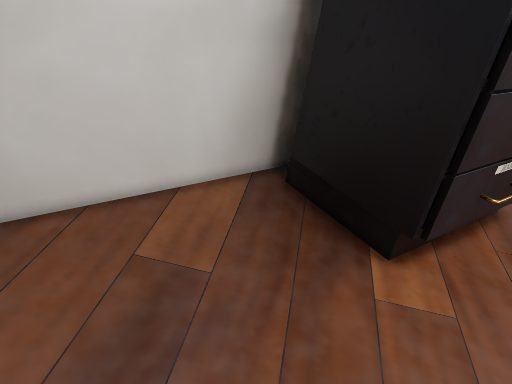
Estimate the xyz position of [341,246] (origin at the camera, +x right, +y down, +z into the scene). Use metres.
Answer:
(0.192, 0.122, 0.931)

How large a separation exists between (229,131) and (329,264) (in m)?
0.42

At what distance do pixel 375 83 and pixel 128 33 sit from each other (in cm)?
49.7

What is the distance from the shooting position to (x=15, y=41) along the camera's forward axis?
68.9 centimetres

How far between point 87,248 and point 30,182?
6.96 inches

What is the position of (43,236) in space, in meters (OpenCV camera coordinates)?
(-0.416, 0.087, 0.812)

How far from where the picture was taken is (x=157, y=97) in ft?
2.91

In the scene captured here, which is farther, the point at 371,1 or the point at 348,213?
the point at 348,213

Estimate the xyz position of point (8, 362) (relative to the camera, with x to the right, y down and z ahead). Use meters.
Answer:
(-0.345, 0.238, 0.579)

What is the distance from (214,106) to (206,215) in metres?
0.26

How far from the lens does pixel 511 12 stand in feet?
2.07

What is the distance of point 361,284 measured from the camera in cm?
83.1

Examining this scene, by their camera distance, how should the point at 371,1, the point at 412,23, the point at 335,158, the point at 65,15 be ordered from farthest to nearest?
the point at 335,158 > the point at 371,1 > the point at 412,23 > the point at 65,15

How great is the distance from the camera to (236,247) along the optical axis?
2.863ft

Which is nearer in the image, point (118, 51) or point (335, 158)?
point (118, 51)

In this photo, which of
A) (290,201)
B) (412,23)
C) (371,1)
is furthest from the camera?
(290,201)

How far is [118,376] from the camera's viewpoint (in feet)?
1.92

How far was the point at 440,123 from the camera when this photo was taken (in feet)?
2.47

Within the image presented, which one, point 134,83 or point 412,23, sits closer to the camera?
point 412,23

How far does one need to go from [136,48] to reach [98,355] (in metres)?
0.56

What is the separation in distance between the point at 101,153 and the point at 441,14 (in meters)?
0.70

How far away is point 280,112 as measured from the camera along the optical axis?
3.673 ft

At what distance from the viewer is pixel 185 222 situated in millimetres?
921
